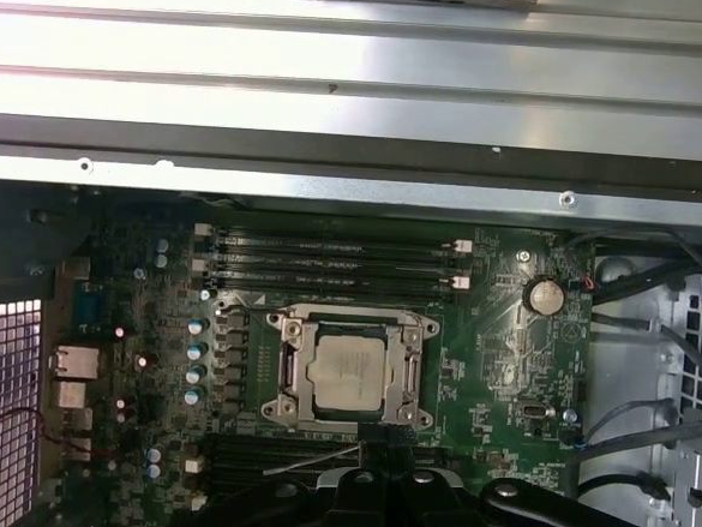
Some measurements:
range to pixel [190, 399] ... 0.280 metres
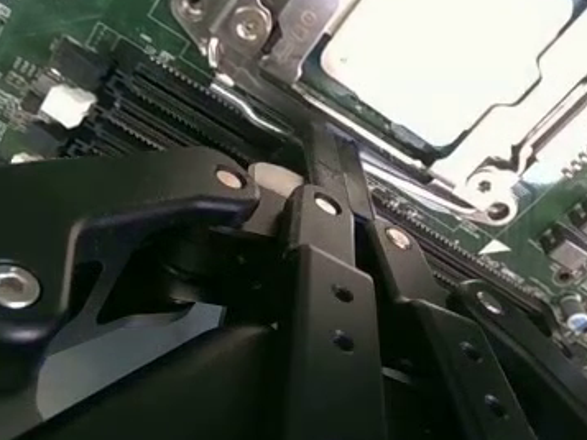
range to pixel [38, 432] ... 0.062 metres
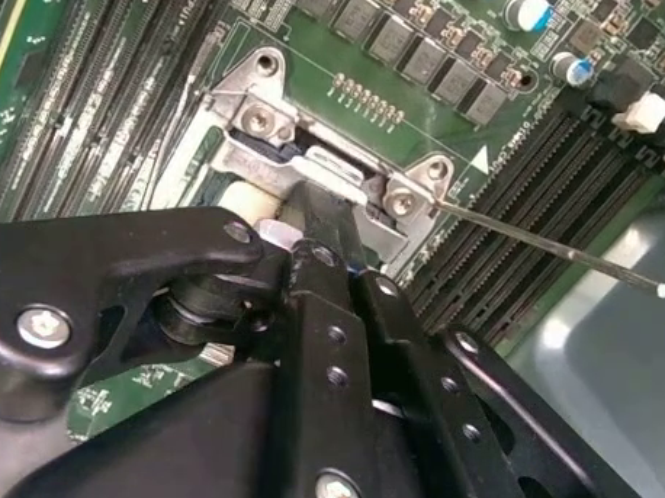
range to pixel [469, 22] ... 0.151 metres
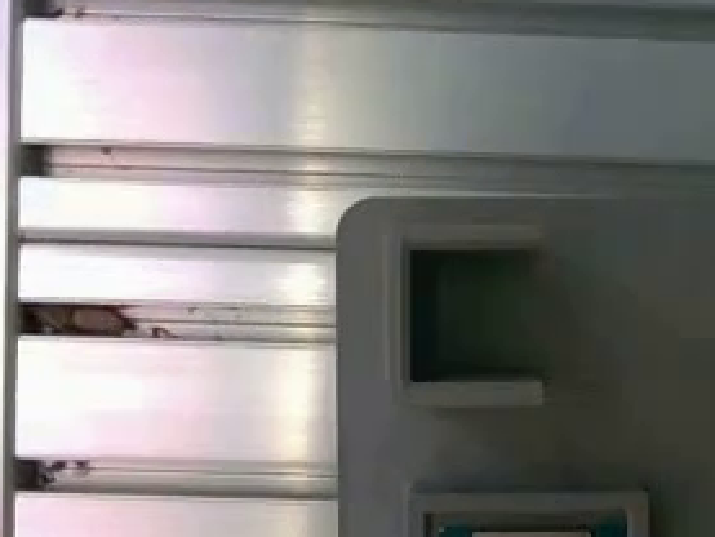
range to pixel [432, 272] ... 0.249 metres
